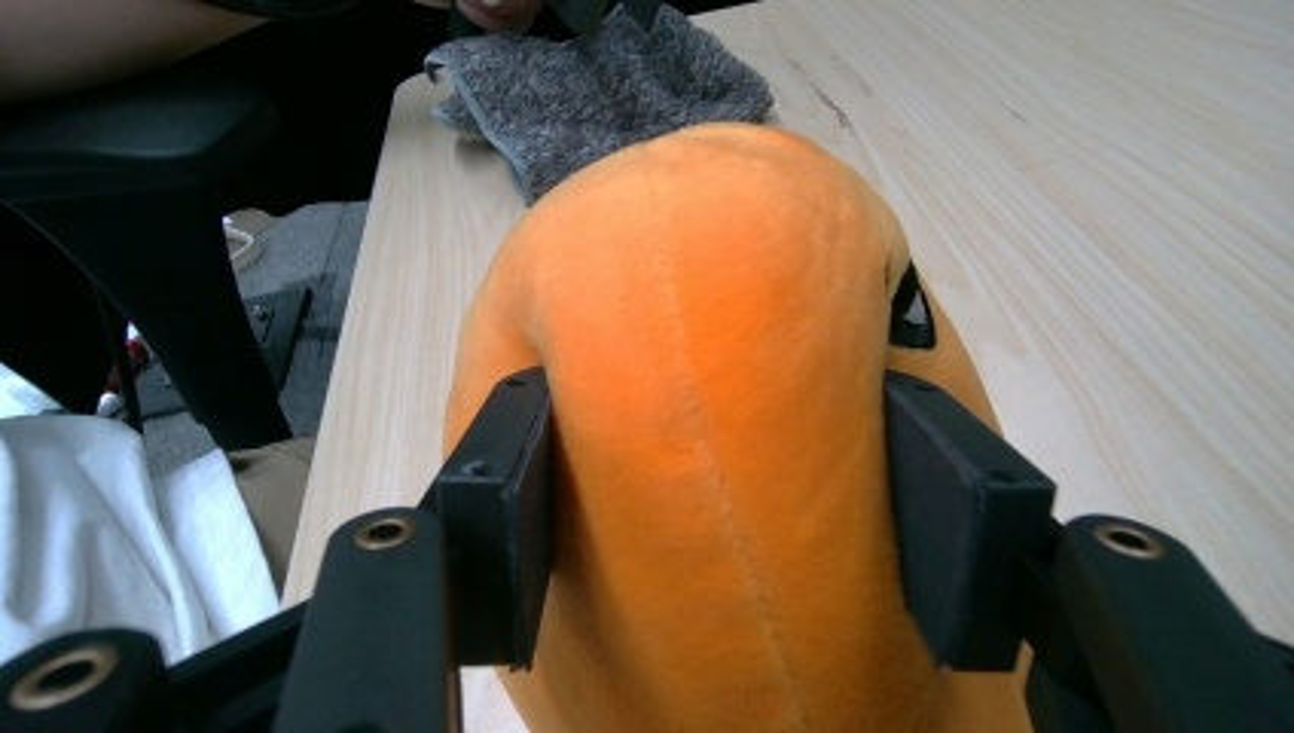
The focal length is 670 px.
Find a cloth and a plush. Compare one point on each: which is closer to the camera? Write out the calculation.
Cloth: at (569, 99), depth ≈ 34.1 cm
Plush: at (688, 285), depth ≈ 7.9 cm
Compare the depths: 7.9 < 34.1
Closer: plush
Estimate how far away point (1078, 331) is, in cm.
23.7
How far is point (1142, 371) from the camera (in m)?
0.22
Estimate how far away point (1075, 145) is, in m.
0.32
